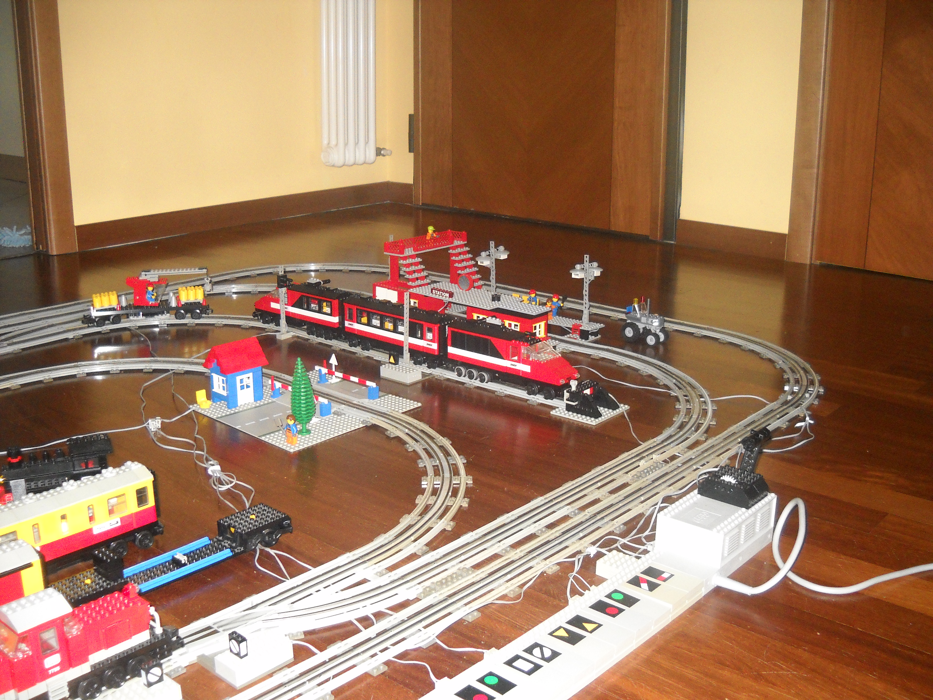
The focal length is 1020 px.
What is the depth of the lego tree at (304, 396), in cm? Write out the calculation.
Edges: (300, 357), (303, 434)
True size ≈ 11.1 cm
Apparent size = √((303 - 300)² + (434 - 357)²) = 77 px
Depth = focal length × true size / apparent size = 1020 × 11.1 / 77 = 147.0 cm
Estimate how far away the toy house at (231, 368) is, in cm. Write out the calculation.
Edges: (230, 342), (245, 403)
True size ≈ 9.9 cm
Apparent size = √((245 - 230)² + (403 - 342)²) = 63 px
Depth = focal length × true size / apparent size = 1020 × 9.9 / 63 = 160.3 cm
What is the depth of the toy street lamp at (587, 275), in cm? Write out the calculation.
Edges: (597, 263), (582, 321)
True size ≈ 11.6 cm
Apparent size = √((597 - 582)² + (321 - 263)²) = 60 px
Depth = focal length × true size / apparent size = 1020 × 11.6 / 60 = 197.2 cm
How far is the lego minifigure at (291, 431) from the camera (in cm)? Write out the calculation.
Edges: (291, 414), (291, 444)
True size ≈ 4.2 cm
Apparent size = 444 - 414 = 30 px
Depth = focal length × true size / apparent size = 1020 × 4.2 / 30 = 142.8 cm
